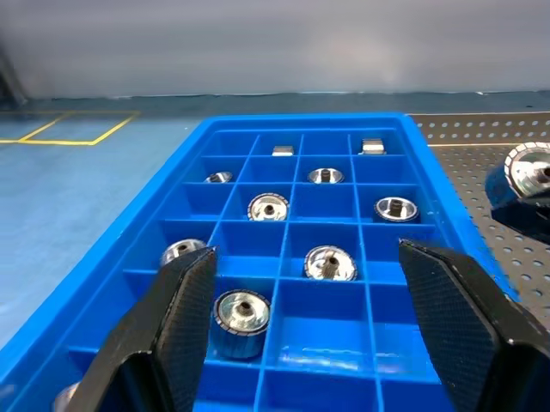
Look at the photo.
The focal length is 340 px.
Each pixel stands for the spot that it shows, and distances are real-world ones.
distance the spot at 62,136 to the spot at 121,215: 16.4 inches
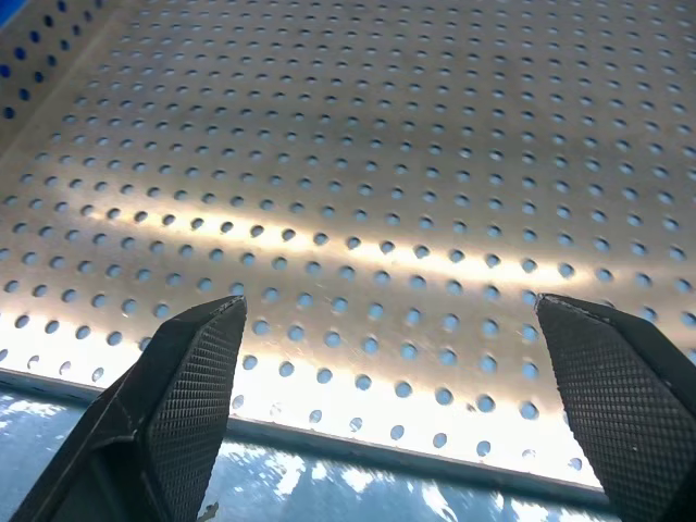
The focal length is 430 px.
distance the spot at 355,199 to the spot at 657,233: 5.9 inches
